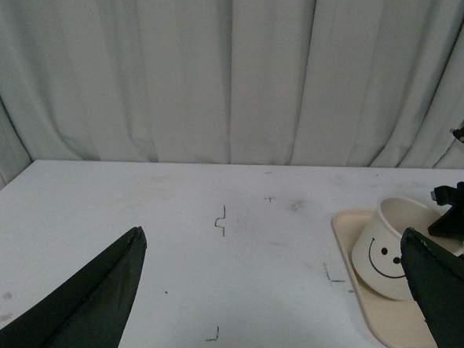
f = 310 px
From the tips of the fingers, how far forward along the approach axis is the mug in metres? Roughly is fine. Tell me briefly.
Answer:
I'd say 0.19 metres.
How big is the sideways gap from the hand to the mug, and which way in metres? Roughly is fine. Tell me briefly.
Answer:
Maybe 0.15 metres right.
